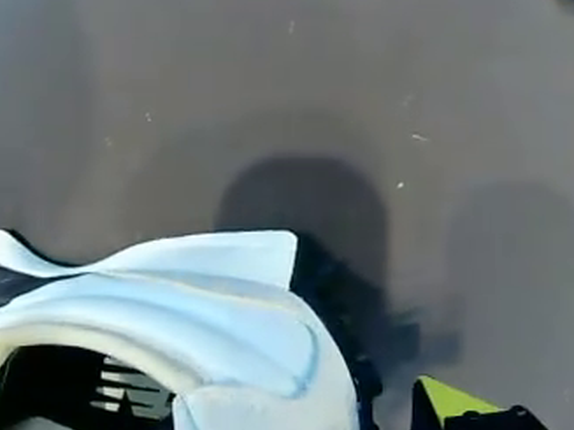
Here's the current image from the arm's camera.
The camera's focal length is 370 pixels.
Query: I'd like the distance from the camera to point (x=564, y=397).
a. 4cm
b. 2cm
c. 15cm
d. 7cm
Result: c
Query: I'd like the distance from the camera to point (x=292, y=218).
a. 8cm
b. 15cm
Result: b
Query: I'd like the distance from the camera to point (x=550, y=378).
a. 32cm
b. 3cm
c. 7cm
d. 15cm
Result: d
